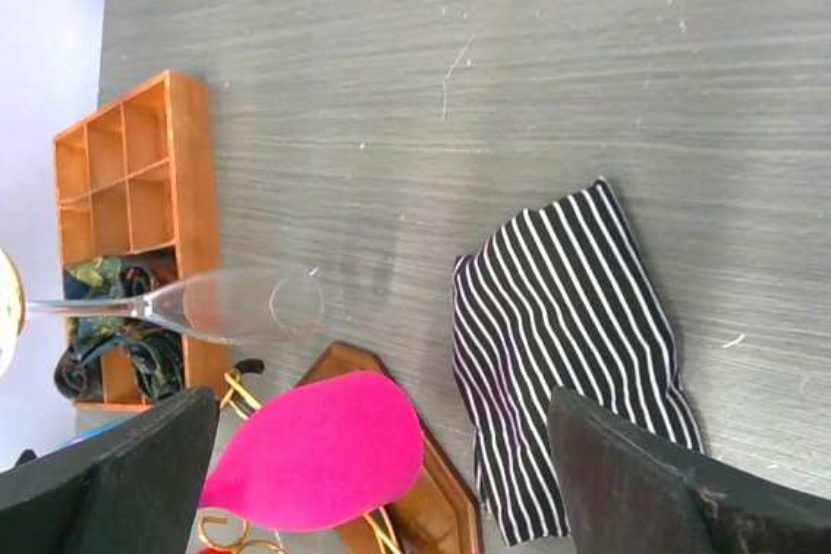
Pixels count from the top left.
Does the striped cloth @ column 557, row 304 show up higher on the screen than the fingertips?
yes
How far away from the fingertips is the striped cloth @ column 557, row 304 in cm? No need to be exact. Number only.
24
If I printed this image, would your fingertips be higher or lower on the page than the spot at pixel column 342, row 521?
higher
